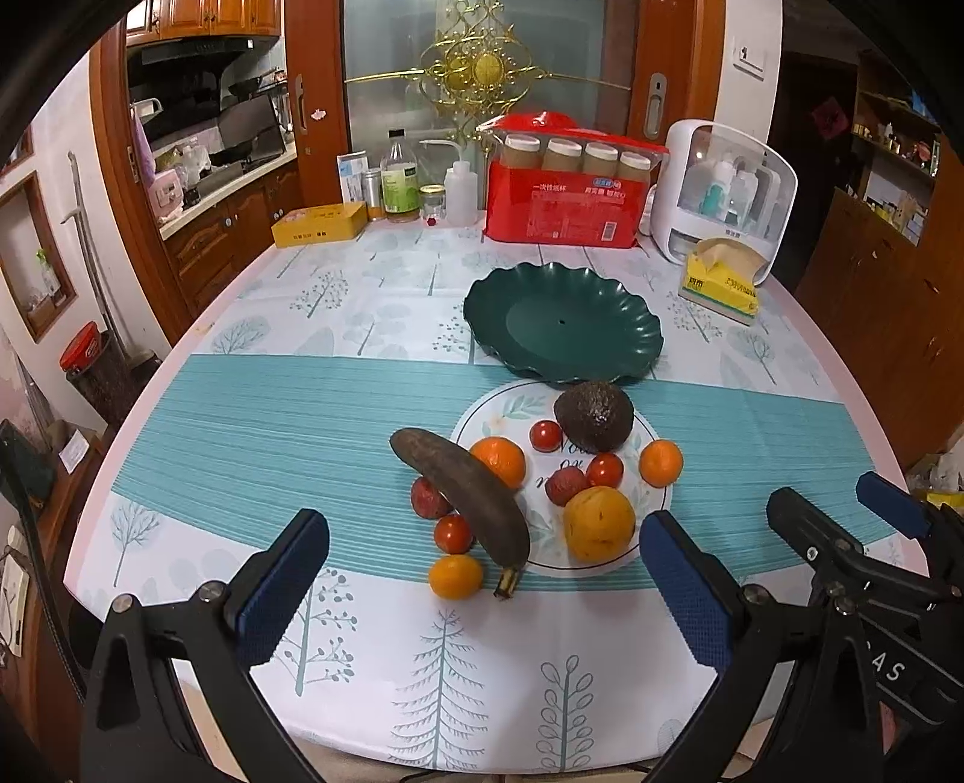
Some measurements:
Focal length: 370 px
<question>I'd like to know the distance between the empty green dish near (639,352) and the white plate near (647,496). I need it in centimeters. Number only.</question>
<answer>17.6</answer>
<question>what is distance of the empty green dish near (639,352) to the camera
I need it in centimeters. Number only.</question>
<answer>39.1</answer>
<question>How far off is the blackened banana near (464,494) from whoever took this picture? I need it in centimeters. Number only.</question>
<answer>23.6</answer>
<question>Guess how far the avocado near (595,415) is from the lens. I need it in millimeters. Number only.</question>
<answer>286</answer>
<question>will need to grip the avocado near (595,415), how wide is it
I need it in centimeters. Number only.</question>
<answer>6.7</answer>
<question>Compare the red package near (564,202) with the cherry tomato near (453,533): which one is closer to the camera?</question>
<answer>cherry tomato</answer>
